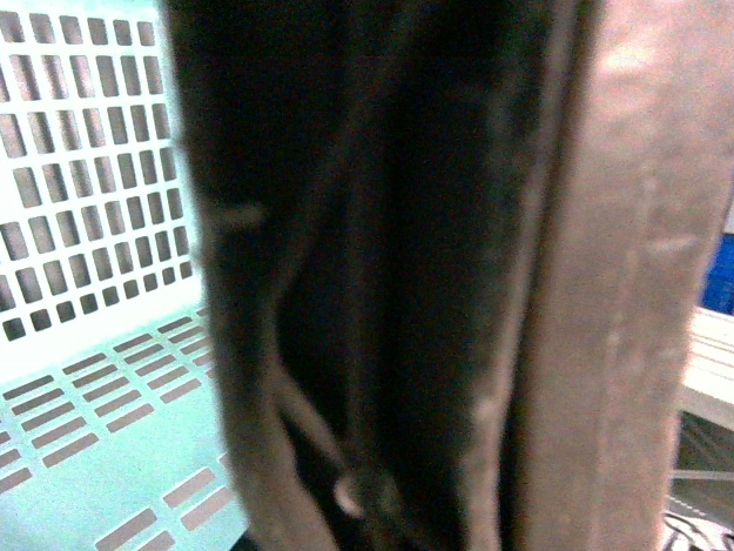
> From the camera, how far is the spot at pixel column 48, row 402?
24.9 cm.
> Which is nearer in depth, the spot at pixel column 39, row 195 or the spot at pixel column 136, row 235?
The spot at pixel column 39, row 195.
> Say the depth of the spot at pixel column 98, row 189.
27.4 cm.
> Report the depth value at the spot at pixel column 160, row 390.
26.6 cm.
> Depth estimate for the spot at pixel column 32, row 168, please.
24.7 cm.
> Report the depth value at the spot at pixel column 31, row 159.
24.6 cm.
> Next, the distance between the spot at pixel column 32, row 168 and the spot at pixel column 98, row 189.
3.4 cm.
